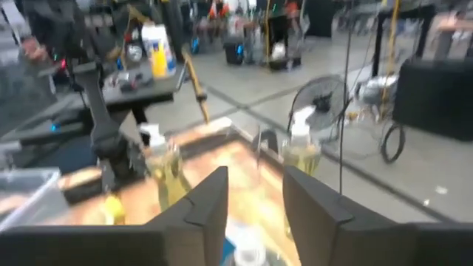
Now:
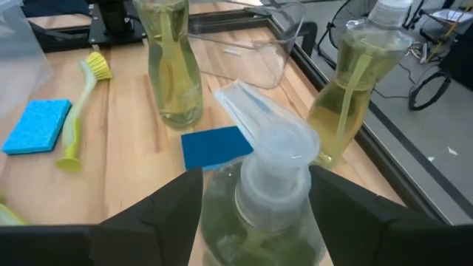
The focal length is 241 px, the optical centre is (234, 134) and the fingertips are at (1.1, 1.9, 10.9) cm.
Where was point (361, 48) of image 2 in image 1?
[295, 157]
